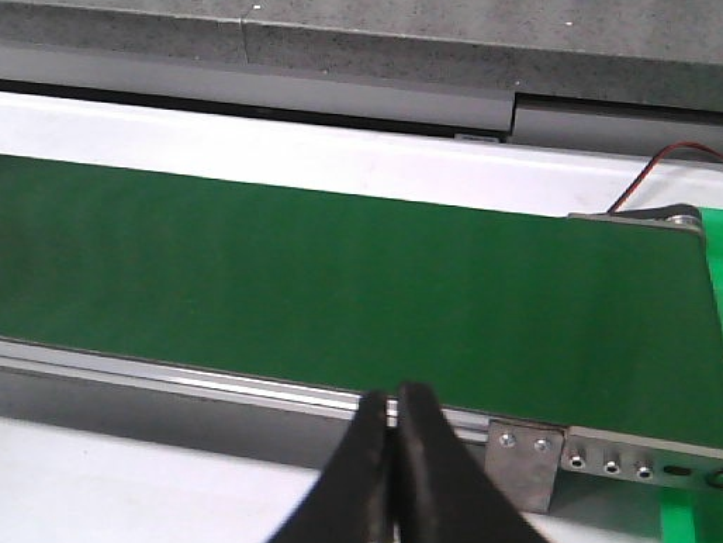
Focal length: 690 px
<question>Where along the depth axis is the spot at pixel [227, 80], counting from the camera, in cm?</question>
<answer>Close to 60.8 centimetres.</answer>
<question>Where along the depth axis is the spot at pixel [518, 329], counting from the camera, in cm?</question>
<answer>Close to 34.6 centimetres.</answer>
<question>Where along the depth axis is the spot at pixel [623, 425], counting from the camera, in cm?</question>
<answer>Close to 30.2 centimetres.</answer>
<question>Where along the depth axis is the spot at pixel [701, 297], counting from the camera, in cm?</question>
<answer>Close to 35.7 centimetres.</answer>
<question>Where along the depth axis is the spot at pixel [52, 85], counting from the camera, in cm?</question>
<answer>Close to 65.4 centimetres.</answer>
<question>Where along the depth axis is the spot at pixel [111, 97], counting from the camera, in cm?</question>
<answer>Close to 64.9 centimetres.</answer>
